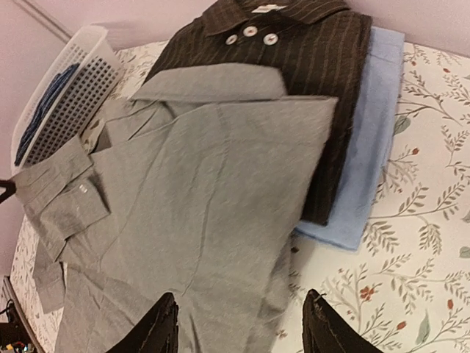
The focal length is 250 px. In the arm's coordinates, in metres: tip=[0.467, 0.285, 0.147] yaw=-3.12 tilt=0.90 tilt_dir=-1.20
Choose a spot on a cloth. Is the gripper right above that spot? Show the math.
Cloth: at (374, 115)
Spot straight below the gripper: (292, 285)
Gap right in the image ~ 0.091 m
Gap up in the image ~ 0.130 m
Image right, in the arm's axes = (cos(yaw), sin(yaw)) = (cos(-3.12), sin(-3.12)) = (-1.000, -0.022)
Image up, in the arm's axes = (-sin(yaw), cos(yaw)) = (0.022, -1.000)
Move = gap right * image right + gap up * image up = 0.091 * (-1.000, -0.022) + 0.130 * (0.022, -1.000) = (-0.088, -0.132) m
New position = tip + move = (0.467, 0.285) + (-0.088, -0.132) = (0.379, 0.153) m
Distance to move = sqrt((-0.088)**2 + (-0.132)**2) = 0.159 m
Lined up (within 0.02 m)? 0.159 >= 0.02, so no
